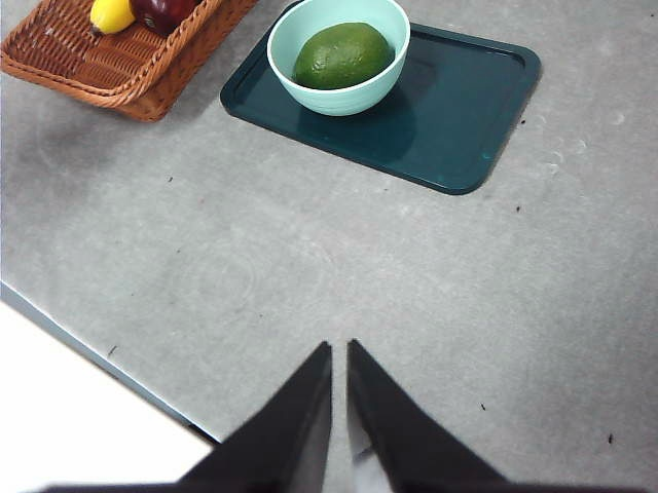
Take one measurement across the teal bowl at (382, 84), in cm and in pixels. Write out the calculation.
Actual span ≈ 11.2 cm
Opposite edges: (267, 58), (405, 58)
Span in the image = 405 - 267 = 138 px
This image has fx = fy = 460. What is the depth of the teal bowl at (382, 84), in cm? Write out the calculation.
Distance = focal length · actual span / span in the image = 460 · 11.2 / 138 = 37.3 cm
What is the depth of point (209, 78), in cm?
47.7
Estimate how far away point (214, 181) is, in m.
0.41
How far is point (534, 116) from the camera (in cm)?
39.2
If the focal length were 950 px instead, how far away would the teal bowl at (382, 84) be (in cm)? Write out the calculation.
Distance = focal length · actual span / span in the image = 950 · 11.2 / 138 = 77.1 cm
